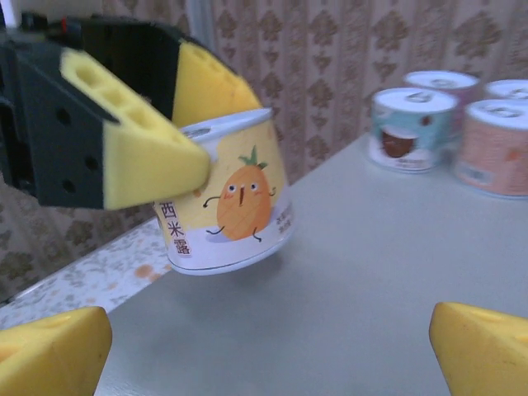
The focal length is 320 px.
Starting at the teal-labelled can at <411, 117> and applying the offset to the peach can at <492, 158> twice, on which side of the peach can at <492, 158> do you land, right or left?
Right
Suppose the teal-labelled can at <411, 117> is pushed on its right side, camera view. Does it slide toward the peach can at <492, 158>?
No
